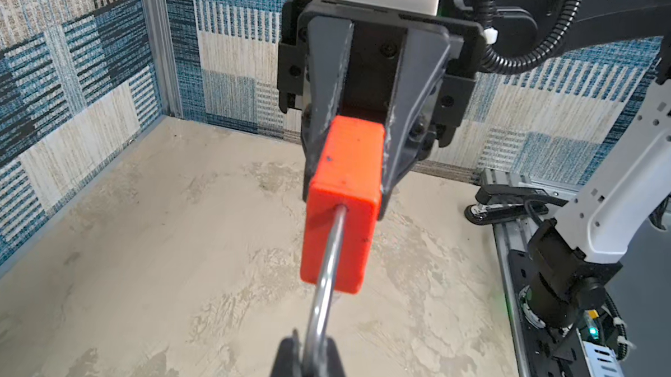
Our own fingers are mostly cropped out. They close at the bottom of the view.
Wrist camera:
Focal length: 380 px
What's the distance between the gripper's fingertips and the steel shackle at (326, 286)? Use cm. 2 cm.
